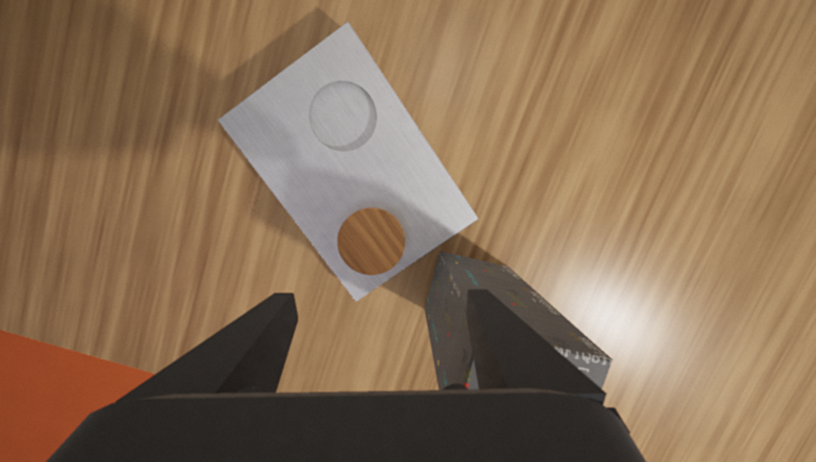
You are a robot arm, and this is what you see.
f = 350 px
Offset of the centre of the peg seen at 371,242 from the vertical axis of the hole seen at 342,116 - 7 cm
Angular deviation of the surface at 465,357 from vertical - 0 degrees
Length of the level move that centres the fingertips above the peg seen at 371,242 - 1 cm
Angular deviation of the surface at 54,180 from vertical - 90 degrees
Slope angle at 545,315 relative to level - 90 degrees
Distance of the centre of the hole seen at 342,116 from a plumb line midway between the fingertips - 8 cm
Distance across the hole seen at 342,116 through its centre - 4 cm
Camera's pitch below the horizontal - 80 degrees
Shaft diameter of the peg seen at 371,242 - 4 cm
